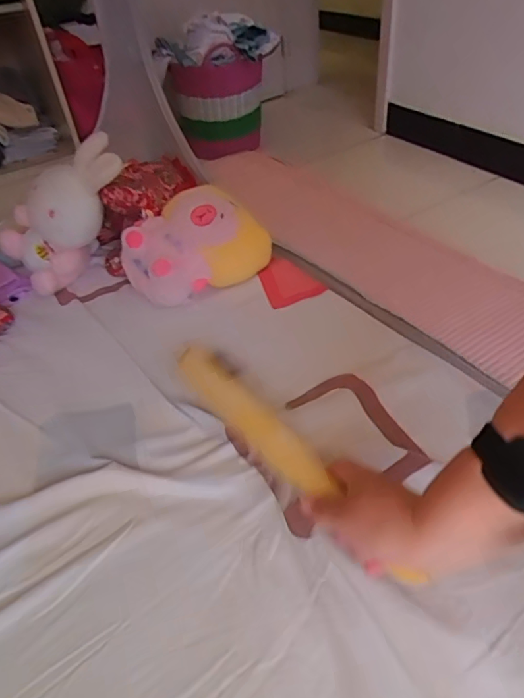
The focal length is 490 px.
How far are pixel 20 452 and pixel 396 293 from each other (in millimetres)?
540

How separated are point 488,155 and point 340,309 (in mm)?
1219

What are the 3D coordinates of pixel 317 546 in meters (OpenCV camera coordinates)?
(0.052, 0.185, 0.453)

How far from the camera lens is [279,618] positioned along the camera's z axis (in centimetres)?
41.6

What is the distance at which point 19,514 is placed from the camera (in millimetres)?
503

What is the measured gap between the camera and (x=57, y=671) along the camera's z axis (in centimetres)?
40.4

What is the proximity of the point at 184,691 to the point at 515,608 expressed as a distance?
27.9 cm

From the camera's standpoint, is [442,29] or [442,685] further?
[442,29]

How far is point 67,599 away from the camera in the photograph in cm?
44.5

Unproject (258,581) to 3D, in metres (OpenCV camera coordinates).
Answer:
(-0.003, 0.211, 0.440)

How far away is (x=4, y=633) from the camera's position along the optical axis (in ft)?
1.395

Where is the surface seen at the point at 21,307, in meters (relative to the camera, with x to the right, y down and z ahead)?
(-0.369, -0.064, 0.762)

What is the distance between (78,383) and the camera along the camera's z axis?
649 mm

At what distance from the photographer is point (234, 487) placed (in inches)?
20.19

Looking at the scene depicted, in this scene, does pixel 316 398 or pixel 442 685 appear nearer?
pixel 442 685

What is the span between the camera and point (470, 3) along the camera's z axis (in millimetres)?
1432

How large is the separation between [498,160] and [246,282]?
4.016ft

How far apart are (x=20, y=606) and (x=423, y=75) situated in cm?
182.4

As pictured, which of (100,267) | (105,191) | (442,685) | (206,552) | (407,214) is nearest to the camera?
(442,685)

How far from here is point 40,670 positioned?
40.5 centimetres

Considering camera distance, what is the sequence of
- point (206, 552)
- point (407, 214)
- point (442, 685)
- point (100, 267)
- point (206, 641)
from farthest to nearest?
point (407, 214) > point (100, 267) > point (206, 552) > point (206, 641) > point (442, 685)

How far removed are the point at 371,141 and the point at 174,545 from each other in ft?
5.722

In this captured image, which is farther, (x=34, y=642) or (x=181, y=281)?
(x=181, y=281)
